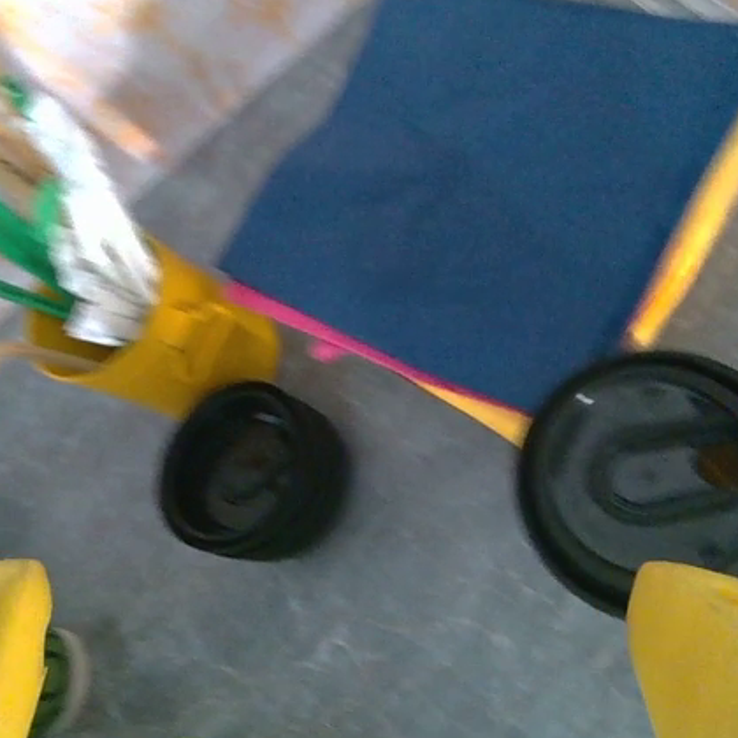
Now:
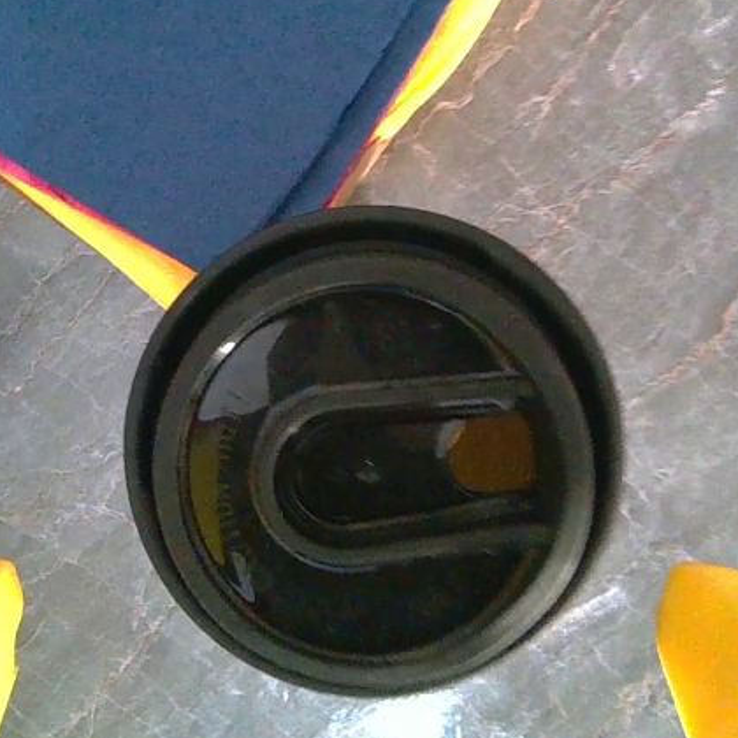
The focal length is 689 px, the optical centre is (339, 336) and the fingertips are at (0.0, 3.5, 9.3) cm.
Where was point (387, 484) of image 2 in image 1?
[663, 482]
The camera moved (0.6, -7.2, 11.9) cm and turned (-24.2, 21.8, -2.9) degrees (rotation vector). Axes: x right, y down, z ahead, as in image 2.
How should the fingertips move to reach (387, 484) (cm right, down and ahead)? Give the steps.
In image 1: (663, 482)
Lens distortion: small
Corrected for the turn = (663, 482) rotated by (24.2, -21.8, 2.9) degrees = (377, 192)
Parallax in y = 192 - 484 = -292 px
Pixels from centre = 192 - 336 = -144 px
Depth = (focal length × move down - pixels from centre × move ahead) / parallax = (689 × (-7.2) - (-144) × 11.9) / (-292) = (-4960.8 - (-1713.6)) / (-292) = -3247.2 / (-292) = 11.1 cm
Right of the camera = (x - centre x) × depth / focal length = (387 - 339) × 11.1 / 689 = 0.8 cm
Down from the camera = (y - centre y) × depth / focal length = (484 - 336) × 11.1 / 689 = 2.4 cm
Offset = (right, down, depth) - fingertips = (0.8, 2.4, 11.1) - (0.0, 3.5, 9.3) = (0.8, -1.1, 1.8) cm
Between the fingers? no
